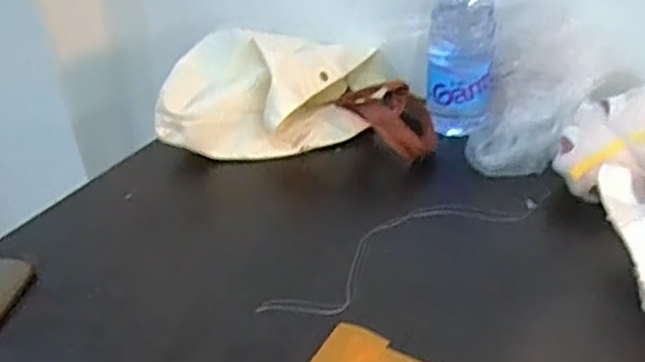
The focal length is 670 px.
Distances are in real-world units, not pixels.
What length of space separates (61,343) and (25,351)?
1.02 inches

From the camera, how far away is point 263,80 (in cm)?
71.8

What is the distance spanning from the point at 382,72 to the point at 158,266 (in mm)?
389

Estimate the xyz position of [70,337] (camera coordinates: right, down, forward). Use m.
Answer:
(-0.199, 0.123, 0.525)

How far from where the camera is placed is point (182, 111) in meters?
0.708

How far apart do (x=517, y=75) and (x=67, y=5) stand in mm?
730

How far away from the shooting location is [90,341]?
1.740ft

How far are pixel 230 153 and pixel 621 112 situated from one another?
15.43 inches

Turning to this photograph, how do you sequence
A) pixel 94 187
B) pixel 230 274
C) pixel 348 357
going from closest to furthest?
pixel 348 357, pixel 230 274, pixel 94 187

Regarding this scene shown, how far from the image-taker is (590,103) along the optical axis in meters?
0.647

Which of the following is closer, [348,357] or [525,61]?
[348,357]

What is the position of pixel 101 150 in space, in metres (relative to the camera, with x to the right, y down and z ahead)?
(-0.354, -0.049, 1.067)

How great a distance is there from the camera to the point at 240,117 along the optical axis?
723mm

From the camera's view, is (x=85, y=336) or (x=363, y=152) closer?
(x=85, y=336)

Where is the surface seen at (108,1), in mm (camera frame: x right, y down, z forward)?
(-311, -262, 973)

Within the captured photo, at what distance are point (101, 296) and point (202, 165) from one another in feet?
0.726

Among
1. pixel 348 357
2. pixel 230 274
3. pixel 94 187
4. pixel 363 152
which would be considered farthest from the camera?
pixel 363 152

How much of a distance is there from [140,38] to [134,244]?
19.45 inches

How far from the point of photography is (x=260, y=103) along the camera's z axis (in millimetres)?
725

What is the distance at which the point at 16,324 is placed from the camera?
53.5 centimetres

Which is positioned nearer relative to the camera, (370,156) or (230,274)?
(230,274)

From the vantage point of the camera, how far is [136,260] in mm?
600

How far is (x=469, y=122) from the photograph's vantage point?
72.4 cm
